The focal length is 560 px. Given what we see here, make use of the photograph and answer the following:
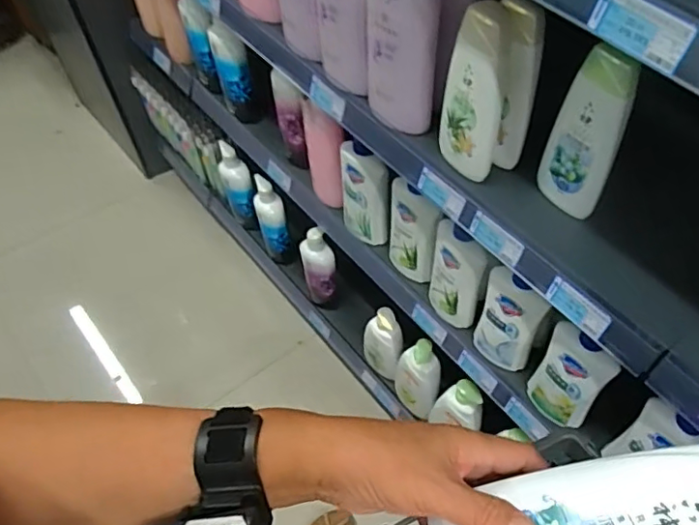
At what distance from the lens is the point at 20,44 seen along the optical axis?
2380 mm

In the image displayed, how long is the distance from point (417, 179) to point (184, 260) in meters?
1.61

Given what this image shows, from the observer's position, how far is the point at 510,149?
2.323 feet

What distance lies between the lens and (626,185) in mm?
734

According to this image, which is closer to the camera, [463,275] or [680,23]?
[680,23]

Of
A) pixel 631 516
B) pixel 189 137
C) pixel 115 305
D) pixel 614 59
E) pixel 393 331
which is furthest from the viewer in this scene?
pixel 115 305

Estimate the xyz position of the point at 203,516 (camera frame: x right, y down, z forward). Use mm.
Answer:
(-79, 142, 328)

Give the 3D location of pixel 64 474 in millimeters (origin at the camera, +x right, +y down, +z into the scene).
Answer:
(-159, 121, 347)

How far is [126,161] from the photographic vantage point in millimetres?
2142

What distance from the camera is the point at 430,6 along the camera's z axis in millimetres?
659

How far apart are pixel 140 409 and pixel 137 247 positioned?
2.09m

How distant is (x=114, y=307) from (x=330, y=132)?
1794 millimetres

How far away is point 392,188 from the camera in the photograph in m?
0.92

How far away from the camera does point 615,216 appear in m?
0.76

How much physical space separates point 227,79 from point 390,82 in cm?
58.3

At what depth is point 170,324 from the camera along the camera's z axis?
2371 millimetres

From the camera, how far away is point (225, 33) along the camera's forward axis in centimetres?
113.8

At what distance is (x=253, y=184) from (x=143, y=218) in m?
1.04

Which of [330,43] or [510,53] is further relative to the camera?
[330,43]

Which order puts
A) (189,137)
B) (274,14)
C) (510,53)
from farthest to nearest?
(189,137), (274,14), (510,53)

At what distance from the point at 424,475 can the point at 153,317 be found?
223.7cm

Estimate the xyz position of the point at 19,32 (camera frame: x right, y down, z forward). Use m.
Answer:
(-1.212, -0.861, 2.359)

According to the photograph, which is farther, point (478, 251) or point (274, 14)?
point (274, 14)
